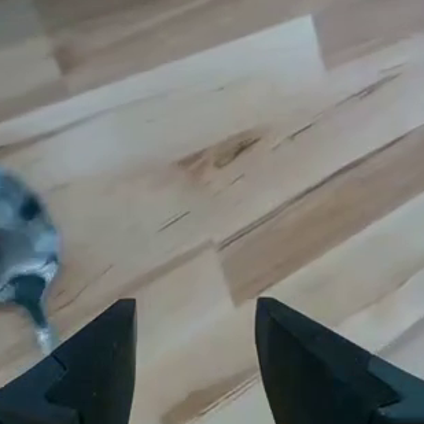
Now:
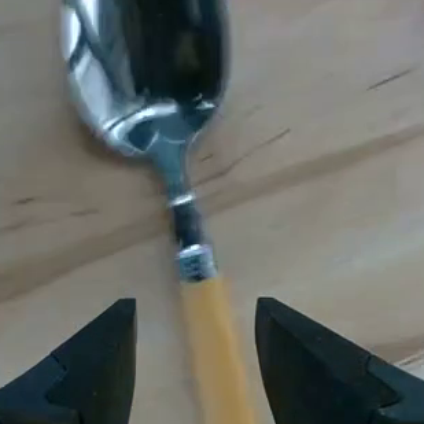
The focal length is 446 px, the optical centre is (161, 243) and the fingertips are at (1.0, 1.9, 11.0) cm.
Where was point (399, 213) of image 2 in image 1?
[199, 300]
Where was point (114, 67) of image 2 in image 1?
out of view
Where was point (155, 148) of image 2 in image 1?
[23, 294]
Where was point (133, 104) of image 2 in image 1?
[2, 269]
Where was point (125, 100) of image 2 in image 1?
out of view
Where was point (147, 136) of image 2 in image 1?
[16, 287]
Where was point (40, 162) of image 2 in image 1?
out of view
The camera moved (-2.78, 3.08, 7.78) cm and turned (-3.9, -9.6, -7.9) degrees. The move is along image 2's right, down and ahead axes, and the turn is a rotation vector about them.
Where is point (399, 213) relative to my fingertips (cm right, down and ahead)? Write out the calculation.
Match in image 1: (199, 300)
Lens distortion: small
With the camera's turn undone = (199, 300) rotated by (3.9, 9.6, 7.9) degrees = (269, 281)
Shift in x = 269 − 399 = -130 px
Pixels from centre = 269 − 161 = 108 px
Depth = (focal length × move right − pixels from centre × move ahead) ÷ shift = (446 × (-2.78) − 108 × 7.78) ÷ (-130) = (-1239.88 − 840.24) ÷ (-130) = -2080.12 ÷ (-130) = 16.0 cm
Right of the camera ≈ 8.7 cm
Down from the camera ≈ -1.1 cm
Offset = (right, down, depth) − fingertips = (8.7, -1.1, 16.0) − (1.0, 1.9, 11.0) = (7.7, -3.0, 5.0) cm
Between the fingers? no
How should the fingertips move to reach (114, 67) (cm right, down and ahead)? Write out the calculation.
Match in image 1: out of view, so can't triangulate
Depth ≈ 11.4 cm
Right of the camera = (x − centre x) × depth ÷ focal length = (114 − 161) × 11.4 ÷ 446 = -1.2 cm
Down from the camera = (y − centre y) × depth ÷ focal length = (67 − 243) × 11.4 ÷ 446 = -4.5 cm
Offset = (right, down, depth) − fingertips = (-1.2, -4.5, 11.4) − (1.0, 1.9, 11.0) = (-2.2, -6.4, 0.4) cm
Between the fingers? no
